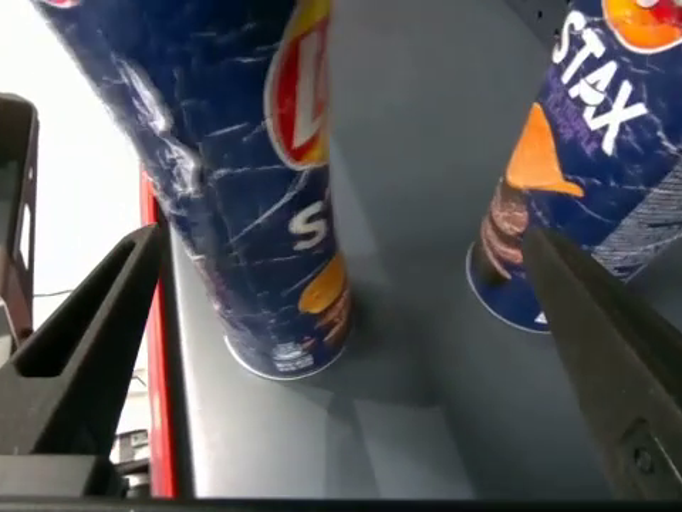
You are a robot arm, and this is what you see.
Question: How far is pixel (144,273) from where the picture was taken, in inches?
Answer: I'd estimate 4.3 in.

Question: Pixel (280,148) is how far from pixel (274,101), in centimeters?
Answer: 1.1 cm or so.

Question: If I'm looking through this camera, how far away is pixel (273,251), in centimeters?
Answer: That's 11.7 cm.

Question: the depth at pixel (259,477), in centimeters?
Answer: It's roughly 20.0 cm from the lens.

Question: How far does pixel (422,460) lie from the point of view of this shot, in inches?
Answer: 8.0 in from the camera.

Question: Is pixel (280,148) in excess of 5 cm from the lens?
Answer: Yes

